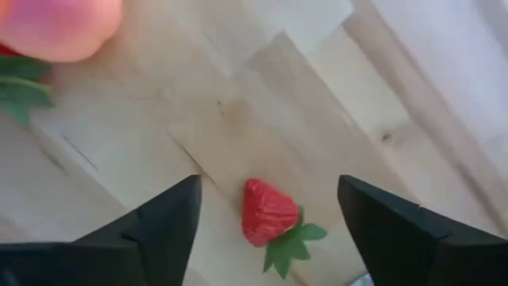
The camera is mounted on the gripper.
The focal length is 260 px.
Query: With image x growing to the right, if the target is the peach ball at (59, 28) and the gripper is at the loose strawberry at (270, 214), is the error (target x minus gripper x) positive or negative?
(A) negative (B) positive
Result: (A)
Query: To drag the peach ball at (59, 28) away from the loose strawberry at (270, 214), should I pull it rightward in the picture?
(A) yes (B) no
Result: (B)
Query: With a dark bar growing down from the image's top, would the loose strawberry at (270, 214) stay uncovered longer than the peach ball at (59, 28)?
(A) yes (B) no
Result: (A)
